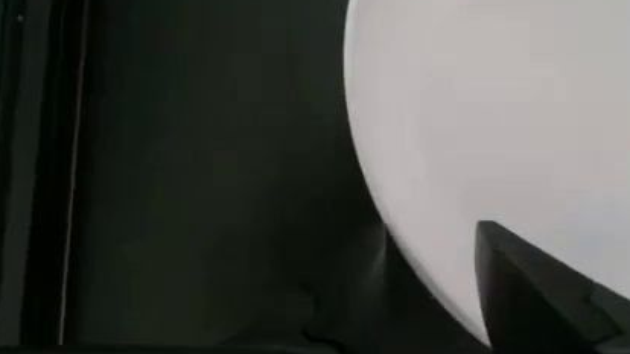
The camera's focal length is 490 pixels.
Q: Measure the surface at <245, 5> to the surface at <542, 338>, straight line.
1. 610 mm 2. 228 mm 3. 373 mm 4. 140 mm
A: 4
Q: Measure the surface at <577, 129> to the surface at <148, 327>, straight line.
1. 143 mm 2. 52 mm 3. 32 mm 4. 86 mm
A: 1
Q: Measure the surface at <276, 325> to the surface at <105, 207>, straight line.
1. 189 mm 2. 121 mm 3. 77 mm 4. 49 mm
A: 2
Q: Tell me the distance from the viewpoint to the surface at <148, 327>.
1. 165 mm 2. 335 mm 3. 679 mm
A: 1
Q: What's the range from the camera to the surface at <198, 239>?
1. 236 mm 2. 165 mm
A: 2
